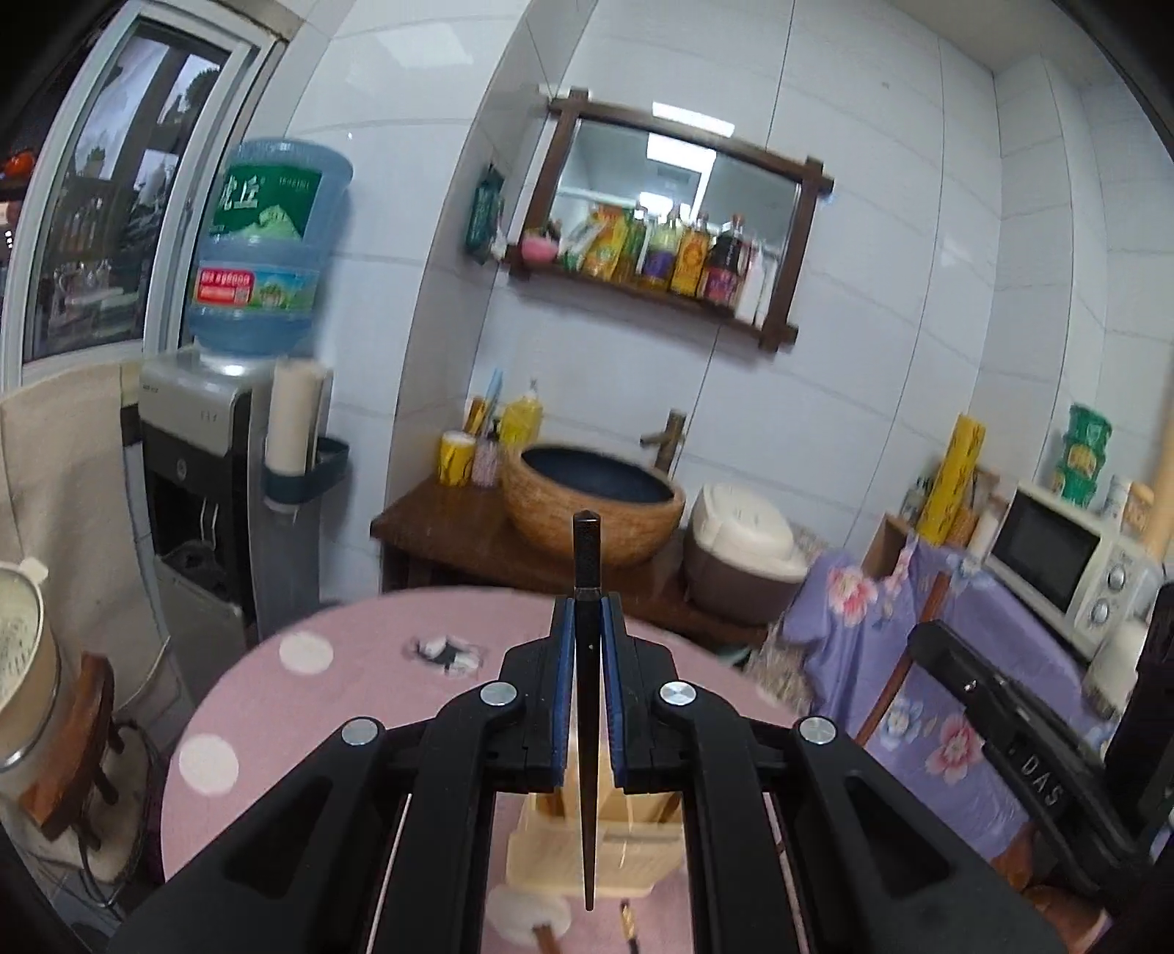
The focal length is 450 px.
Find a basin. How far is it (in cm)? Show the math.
Pixel: (544, 505)
Edge pixels: (501, 481), (674, 530)
Span in the image = √((674 − 501)² + (530 − 481)²) = 180 px
Actual span ≈ 35.1 cm
Distance = focal length × actual span ÷ span in the image = 450 × 35.1 ÷ 180 = 87.8 cm
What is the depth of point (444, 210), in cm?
66.7
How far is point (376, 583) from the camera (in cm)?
90.8
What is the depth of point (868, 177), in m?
0.865
